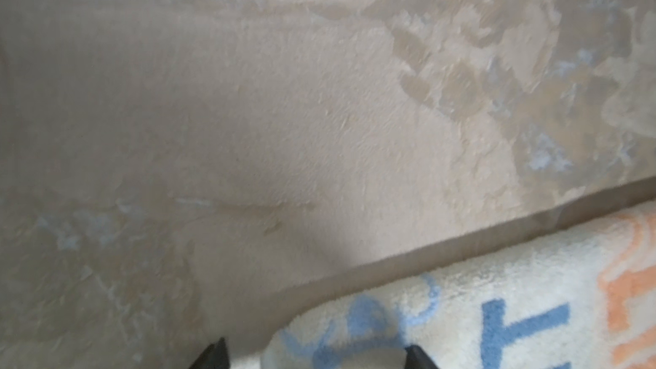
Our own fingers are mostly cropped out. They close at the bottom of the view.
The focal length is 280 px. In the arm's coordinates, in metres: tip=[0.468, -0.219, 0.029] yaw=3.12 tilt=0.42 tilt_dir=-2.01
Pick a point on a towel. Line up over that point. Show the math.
Towel: at (576, 331)
Going straight down, the gripper lands at: (312, 364)
Gap right in the image ~ 0.112 m
Gap up in the image ~ -0.003 m
Image right, in the arm's axes = (cos(yaw), sin(yaw)) = (cos(3.12), sin(3.12)) = (-1.000, 0.022)
Image up, in the arm's axes = (-sin(yaw), cos(yaw)) = (-0.022, -1.000)
Move = gap right * image right + gap up * image up = 0.112 * (-1.000, 0.022) + (-0.003) * (-0.022, -1.000) = (-0.112, 0.005) m
Goal = tip + move = (0.468, -0.219) + (-0.112, 0.005) = (0.356, -0.214) m
Distance to move = sqrt((-0.112)**2 + 0.005**2) = 0.112 m
Lined up to begin with (within 0.02 m)? 0.112 >= 0.02, so no
